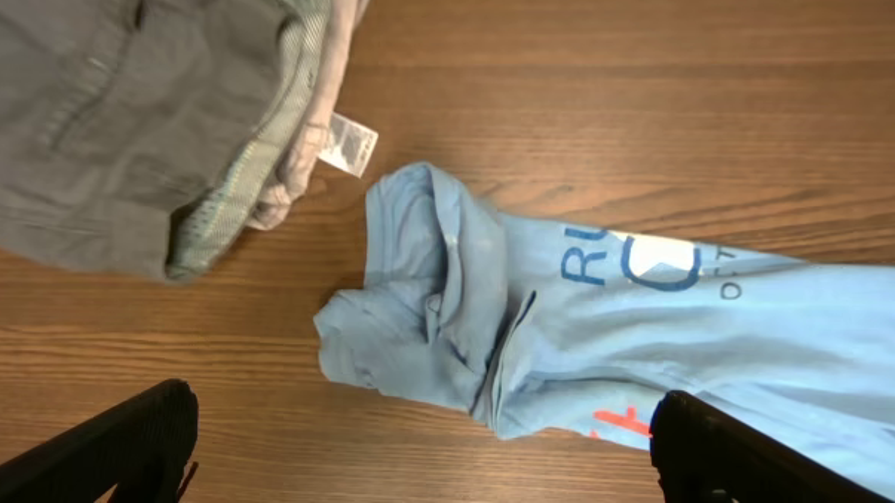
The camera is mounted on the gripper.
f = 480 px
Q1. relative to the fabric at (526,322), is the small white tag at (352,138) left or right in the picture?
[1] left
[2] right
A1. 1

Q2. On screen, relative to the fabric at (526,322), is the small white tag at (352,138) up or down?
[1] down
[2] up
A2. 2

Q3. do the fingertips overshoot the fabric at (526,322) when the gripper goes 70 millimeters forward?
[1] No
[2] Yes
A3. 1

Q4. Does a 500 millimeters forward stroke of the gripper carry the fingertips past the small white tag at (352,138)?
[1] Yes
[2] No
A4. 1

